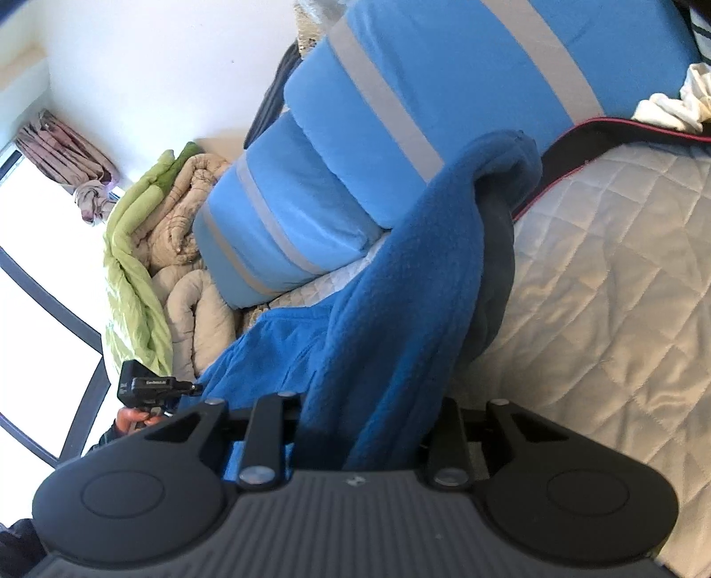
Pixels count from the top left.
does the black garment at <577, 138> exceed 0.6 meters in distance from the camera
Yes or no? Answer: No
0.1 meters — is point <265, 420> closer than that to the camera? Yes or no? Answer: Yes
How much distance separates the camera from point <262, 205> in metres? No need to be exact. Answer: About 0.67 meters
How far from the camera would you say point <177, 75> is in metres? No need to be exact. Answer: About 0.82 meters
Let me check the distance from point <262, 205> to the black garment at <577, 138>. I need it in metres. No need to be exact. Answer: About 0.60 meters
